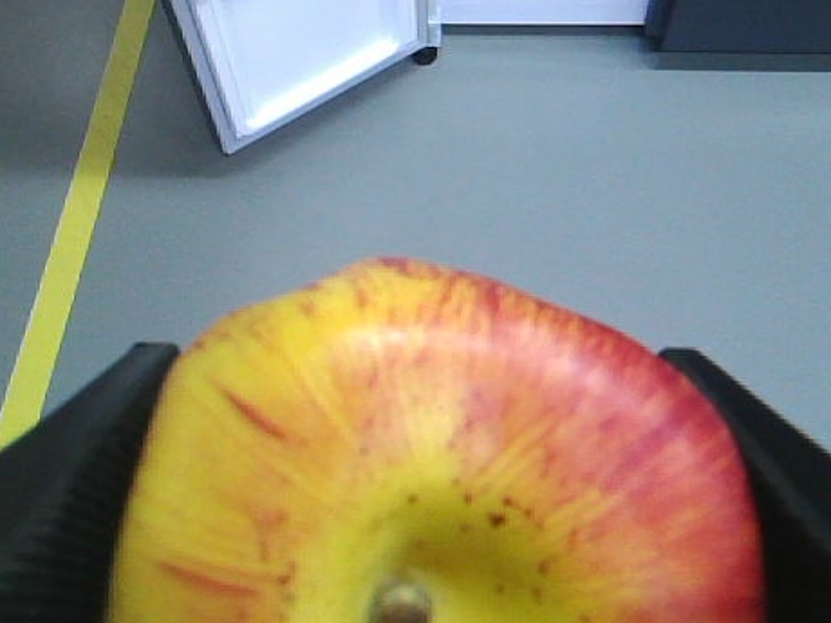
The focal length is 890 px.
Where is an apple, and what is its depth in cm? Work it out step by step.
Position in the image: (405, 455)
Edge pixels: (143, 455), (737, 455)
Size in pixels = 737 - 143 = 594 px
Actual size ~ 6.1 cm
Depth = focal length * actual size / size in pixels = 890 * 6.1 / 594 = 9.1 cm
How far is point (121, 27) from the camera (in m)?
1.60
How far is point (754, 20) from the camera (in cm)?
141.2
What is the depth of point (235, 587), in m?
0.08
